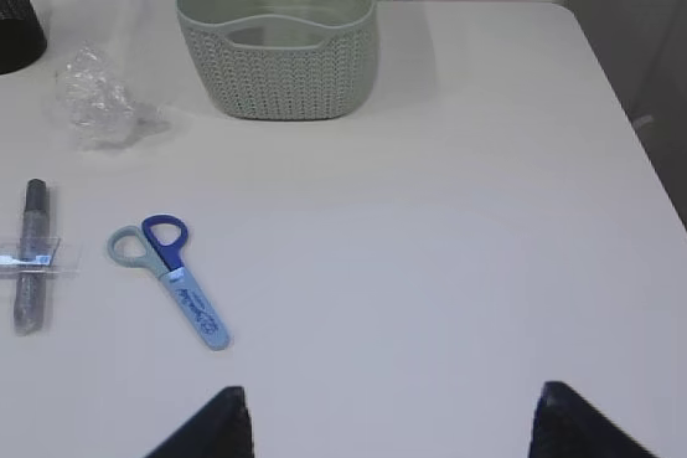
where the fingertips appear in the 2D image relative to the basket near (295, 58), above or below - below
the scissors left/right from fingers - left: 15.0 centimeters
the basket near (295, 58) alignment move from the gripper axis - left: 6.3 centimeters and up: 3.0 centimeters
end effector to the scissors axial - 28.6 centimeters
